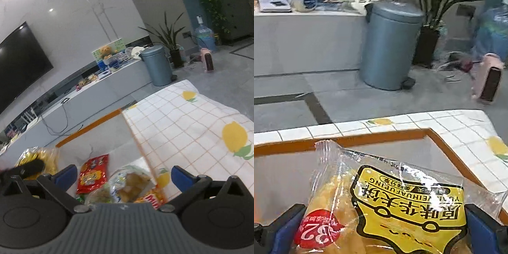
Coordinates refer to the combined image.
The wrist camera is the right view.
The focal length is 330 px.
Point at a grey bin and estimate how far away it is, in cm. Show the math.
Position in the image: (390, 45)
Endpoints: (383, 89), (396, 1)
Apparent span = √((396 − 383)² + (89 − 1)²) = 89 px
Real span ≈ 42.6 cm
Depth = focal length × real span ÷ apparent span = 330 × 42.6 ÷ 89 = 158.0 cm
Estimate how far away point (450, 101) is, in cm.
162.9
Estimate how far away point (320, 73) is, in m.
1.583
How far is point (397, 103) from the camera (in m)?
1.512
